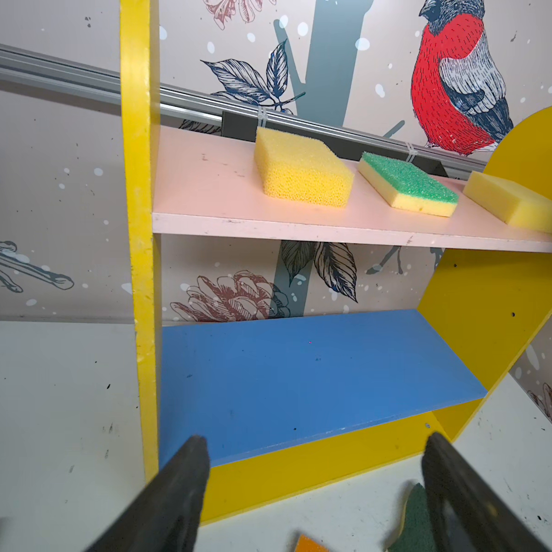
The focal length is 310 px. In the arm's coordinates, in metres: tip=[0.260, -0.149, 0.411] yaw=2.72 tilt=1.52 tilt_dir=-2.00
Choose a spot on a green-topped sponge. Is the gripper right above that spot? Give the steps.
Green-topped sponge: at (402, 182)
Going straight down, the gripper lands: below the picture
Error right in the picture: about 0.082 m
Error up in the picture: about 0.236 m
Picture right, in the arm's axes = (cos(yaw), sin(yaw)) = (cos(2.72), sin(2.72)) = (-0.912, 0.409)
Picture up, in the arm's axes = (-sin(yaw), cos(yaw)) = (-0.409, -0.912)
Move = error right * picture right + error up * picture up = 0.082 * (-0.912, 0.409) + 0.236 * (-0.409, -0.912) = (-0.171, -0.182) m
Target = tip + move = (0.260, -0.149) + (-0.171, -0.182) = (0.089, -0.331) m
Length of the move = sqrt((-0.171)^2 + (-0.182)^2) = 0.250 m
Lined up (within 0.02 m)? 0.250 >= 0.02, so no
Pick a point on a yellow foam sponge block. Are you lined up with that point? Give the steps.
Yellow foam sponge block: at (525, 209)
Going straight down, the gripper lands: below the picture
Error right in the picture: about 0.243 m
Error up in the picture: about 0.278 m
Picture right, in the arm's axes = (cos(yaw), sin(yaw)) = (cos(2.72), sin(2.72)) = (-0.912, 0.409)
Picture up, in the arm's axes = (-sin(yaw), cos(yaw)) = (-0.409, -0.912)
Move = error right * picture right + error up * picture up = 0.243 * (-0.912, 0.409) + 0.278 * (-0.409, -0.912) = (-0.335, -0.154) m
Target = tip + move = (0.260, -0.149) + (-0.335, -0.154) = (-0.075, -0.303) m
Length of the move = sqrt((-0.335)^2 + (-0.154)^2) = 0.369 m
Lined up (within 0.02 m)? 0.369 >= 0.02, so no
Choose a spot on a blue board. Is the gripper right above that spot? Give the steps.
Blue board: at (267, 386)
Going straight down, the gripper lands: below the picture
Error right in the picture: about 0.002 m
Error up in the picture: about 0.237 m
Picture right, in the arm's axes = (cos(yaw), sin(yaw)) = (cos(2.72), sin(2.72)) = (-0.912, 0.409)
Picture up, in the arm's axes = (-sin(yaw), cos(yaw)) = (-0.409, -0.912)
Move = error right * picture right + error up * picture up = 0.002 * (-0.912, 0.409) + 0.237 * (-0.409, -0.912) = (-0.099, -0.215) m
Target = tip + move = (0.260, -0.149) + (-0.099, -0.215) = (0.161, -0.364) m
Length of the move = sqrt((-0.099)^2 + (-0.215)^2) = 0.237 m
Lined up (within 0.02 m)? 0.237 >= 0.02, so no
